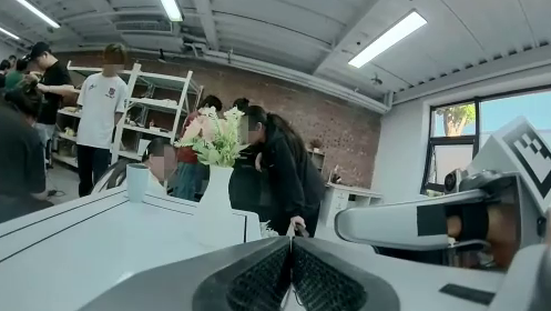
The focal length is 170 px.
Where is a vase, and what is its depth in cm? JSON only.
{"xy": [213, 219], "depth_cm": 35.9}
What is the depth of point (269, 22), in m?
2.02
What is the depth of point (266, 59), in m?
3.00
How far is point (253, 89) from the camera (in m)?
2.89
